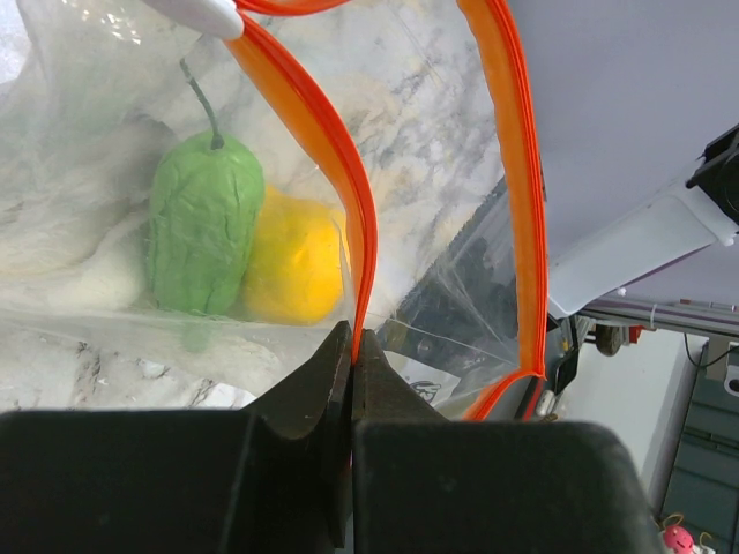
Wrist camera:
### Which is nearer to us in this shot, the spot at <586, 117> or the spot at <425, 166>?
the spot at <425, 166>

### The spot at <35, 380>: more than 37 cm from the lens or not? True or false?
false

### Of the two, the spot at <137, 169> and the spot at <688, 314>, which one is farther back?
the spot at <688, 314>

### Estimate depth: the spot at <382, 471>. Roughly is fine.
about 3 cm

